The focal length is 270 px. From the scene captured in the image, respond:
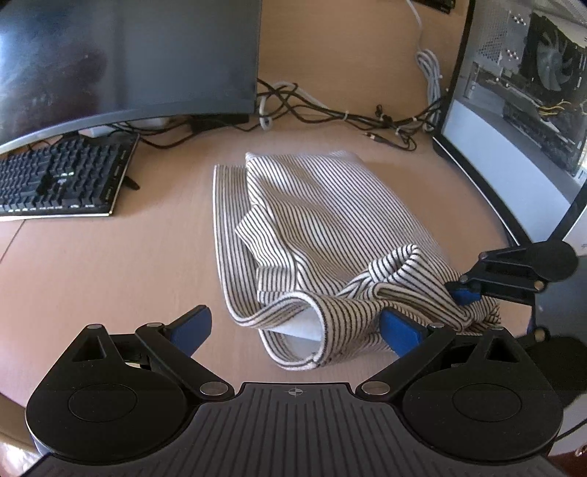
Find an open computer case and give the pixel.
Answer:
(521, 73)

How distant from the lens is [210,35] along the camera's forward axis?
0.227m

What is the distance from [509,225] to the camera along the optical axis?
313 millimetres

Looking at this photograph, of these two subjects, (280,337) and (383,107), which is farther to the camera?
(383,107)

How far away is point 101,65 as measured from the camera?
220 millimetres

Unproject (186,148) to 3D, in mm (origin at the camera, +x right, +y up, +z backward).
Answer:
(-169, 154, -397)

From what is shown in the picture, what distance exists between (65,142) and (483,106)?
709 millimetres

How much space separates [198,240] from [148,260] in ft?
0.189

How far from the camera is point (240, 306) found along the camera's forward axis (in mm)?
222

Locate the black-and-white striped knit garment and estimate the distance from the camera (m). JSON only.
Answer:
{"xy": [331, 221], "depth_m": 0.268}

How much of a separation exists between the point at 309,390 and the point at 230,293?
0.580 ft

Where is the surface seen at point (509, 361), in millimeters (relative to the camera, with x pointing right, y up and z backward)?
(72, -39, -66)

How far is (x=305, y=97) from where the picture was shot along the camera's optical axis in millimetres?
458

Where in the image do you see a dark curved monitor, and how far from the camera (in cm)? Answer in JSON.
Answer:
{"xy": [128, 54], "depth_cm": 22.1}

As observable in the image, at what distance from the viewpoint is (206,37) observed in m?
0.229

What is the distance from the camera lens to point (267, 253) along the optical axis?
24.6cm

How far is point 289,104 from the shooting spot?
18.38 inches

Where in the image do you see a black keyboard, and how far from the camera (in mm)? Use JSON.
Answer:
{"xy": [62, 180], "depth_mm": 277}

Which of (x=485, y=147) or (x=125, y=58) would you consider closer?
(x=125, y=58)

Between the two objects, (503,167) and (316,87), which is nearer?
(503,167)

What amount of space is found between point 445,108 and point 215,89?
425 millimetres

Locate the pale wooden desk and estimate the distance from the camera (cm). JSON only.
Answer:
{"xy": [109, 263], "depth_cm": 24.3}
